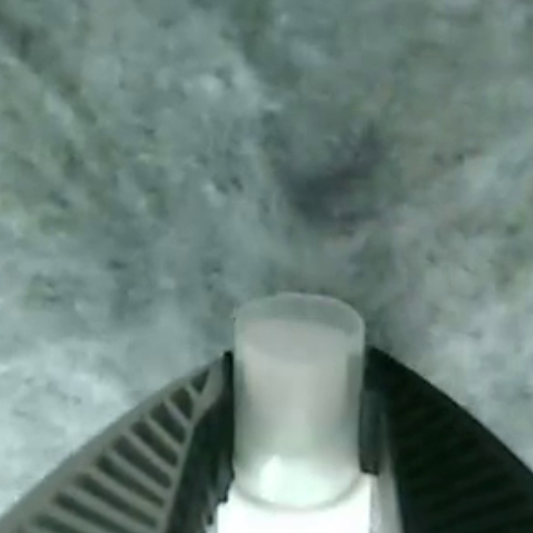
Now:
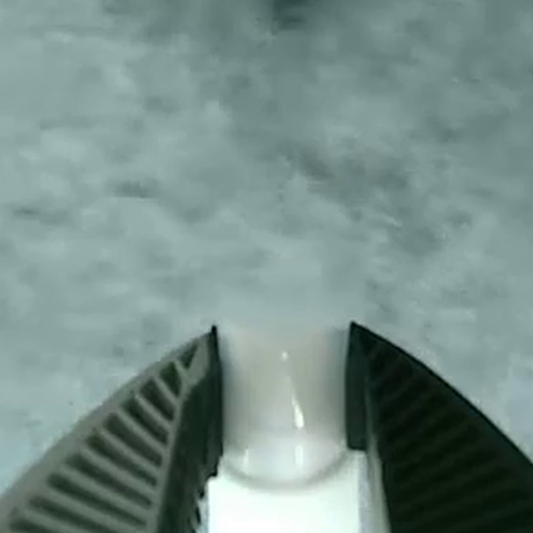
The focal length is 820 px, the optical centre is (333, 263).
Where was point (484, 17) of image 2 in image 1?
out of view
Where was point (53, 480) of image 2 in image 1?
on the gripper
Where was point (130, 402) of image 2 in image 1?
on the gripper
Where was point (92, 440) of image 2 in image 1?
on the gripper
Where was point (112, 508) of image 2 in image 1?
on the gripper
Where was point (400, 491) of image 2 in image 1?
on the gripper
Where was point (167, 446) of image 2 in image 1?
on the gripper
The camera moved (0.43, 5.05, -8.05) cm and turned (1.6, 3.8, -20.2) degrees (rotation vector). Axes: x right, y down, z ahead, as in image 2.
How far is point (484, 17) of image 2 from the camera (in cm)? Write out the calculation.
Same point in image 1: out of view, so can't triangulate
Depth ≈ 18.8 cm
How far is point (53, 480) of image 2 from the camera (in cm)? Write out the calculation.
Same point in image 1: it moves with the camera, so can't triangulate
Depth ≈ 9.7 cm
